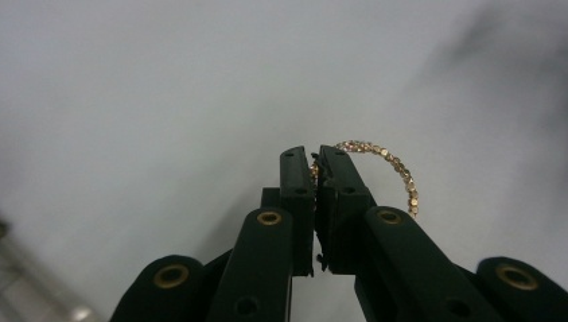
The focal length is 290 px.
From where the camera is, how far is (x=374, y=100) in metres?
0.181

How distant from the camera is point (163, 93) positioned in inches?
7.18

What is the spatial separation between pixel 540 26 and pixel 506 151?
0.394ft

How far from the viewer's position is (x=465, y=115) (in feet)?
0.580

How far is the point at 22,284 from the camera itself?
131 millimetres

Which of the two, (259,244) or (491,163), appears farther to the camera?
(491,163)

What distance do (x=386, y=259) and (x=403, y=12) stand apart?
217 millimetres

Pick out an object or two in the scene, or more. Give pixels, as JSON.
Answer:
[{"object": "thin gold bracelet", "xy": [389, 165]}]

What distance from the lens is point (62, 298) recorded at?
0.129 meters

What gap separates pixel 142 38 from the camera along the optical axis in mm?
205

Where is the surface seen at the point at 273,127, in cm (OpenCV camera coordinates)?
(-0.6, -2.0, 17.2)

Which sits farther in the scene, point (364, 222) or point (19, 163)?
point (19, 163)

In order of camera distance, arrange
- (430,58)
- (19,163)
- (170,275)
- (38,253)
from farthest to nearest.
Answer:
(430,58)
(19,163)
(38,253)
(170,275)

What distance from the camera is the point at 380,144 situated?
167mm

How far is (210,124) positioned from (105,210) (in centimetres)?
7.1

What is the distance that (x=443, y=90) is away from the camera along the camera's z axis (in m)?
0.185

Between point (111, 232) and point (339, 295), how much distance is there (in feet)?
0.373

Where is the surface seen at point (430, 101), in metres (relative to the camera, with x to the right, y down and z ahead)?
(0.091, -0.037, 0.181)
